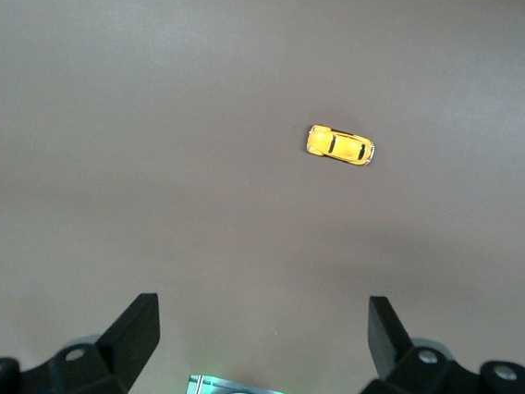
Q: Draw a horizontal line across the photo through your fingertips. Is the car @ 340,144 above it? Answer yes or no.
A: Yes
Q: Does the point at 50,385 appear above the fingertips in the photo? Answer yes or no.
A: No
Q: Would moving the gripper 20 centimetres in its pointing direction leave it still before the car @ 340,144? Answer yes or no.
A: Yes
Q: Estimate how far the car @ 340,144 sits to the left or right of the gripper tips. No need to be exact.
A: Right by 9 centimetres
